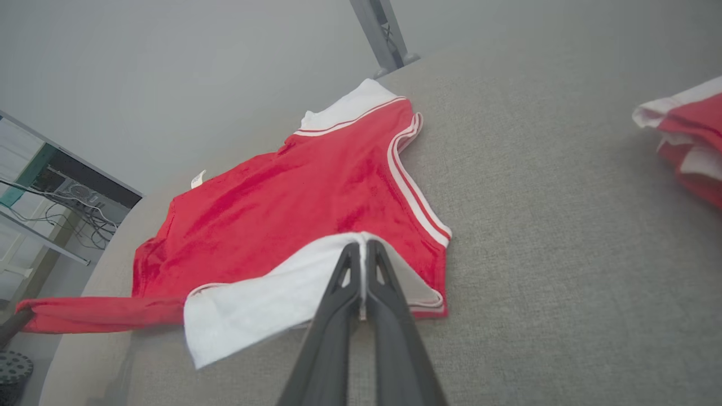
Is it more than 200 mm from the camera to pixel (495, 69)?
Answer:
yes
How far is pixel (557, 227) away from pixel (131, 52)?
Answer:
Around 883 mm.
Between pixel (131, 52) and pixel (67, 243), which is further from where the shot was taken?
Answer:
It's pixel (67, 243).
Is pixel (124, 255) in excess of 300 mm from the lens?
Answer:
yes
